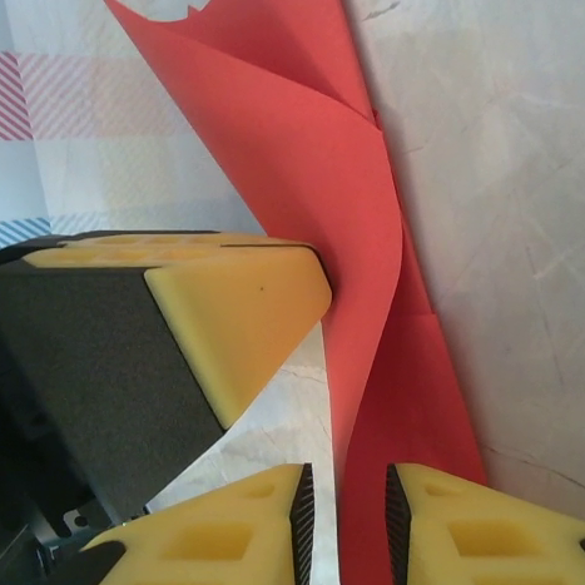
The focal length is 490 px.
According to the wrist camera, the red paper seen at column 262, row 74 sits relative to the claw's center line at 70 millimetres up.
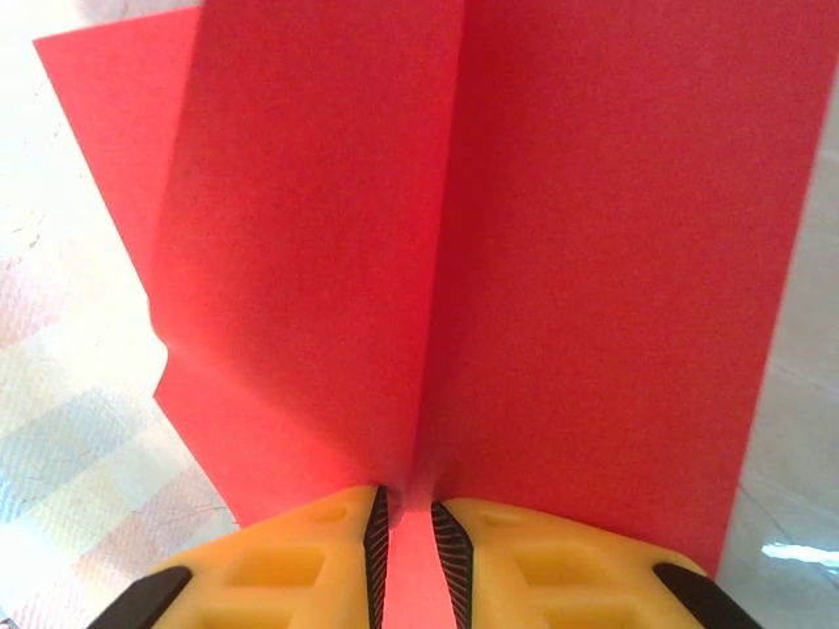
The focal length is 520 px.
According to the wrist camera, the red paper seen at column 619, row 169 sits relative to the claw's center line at 63 millimetres up.
